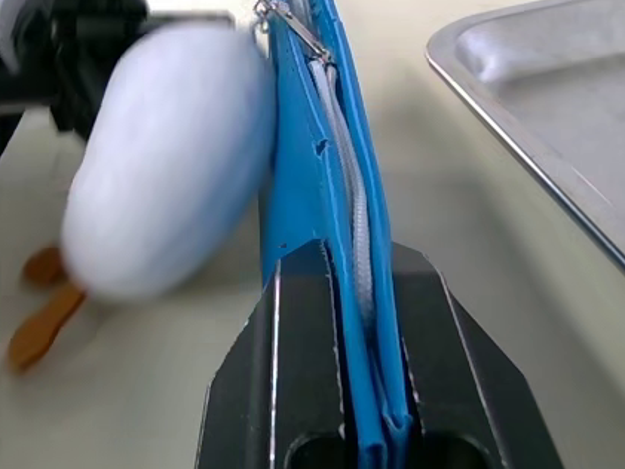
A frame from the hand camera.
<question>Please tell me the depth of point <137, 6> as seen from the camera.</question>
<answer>21.6 cm</answer>
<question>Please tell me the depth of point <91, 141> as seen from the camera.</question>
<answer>14.9 cm</answer>
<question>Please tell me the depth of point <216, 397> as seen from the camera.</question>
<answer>6.4 cm</answer>
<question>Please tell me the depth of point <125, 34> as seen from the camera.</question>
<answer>20.5 cm</answer>
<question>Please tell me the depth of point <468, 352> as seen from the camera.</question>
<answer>6.8 cm</answer>
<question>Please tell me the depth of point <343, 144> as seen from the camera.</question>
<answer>10.0 cm</answer>
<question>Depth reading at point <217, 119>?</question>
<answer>14.3 cm</answer>
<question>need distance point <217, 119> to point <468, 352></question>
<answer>9.5 cm</answer>
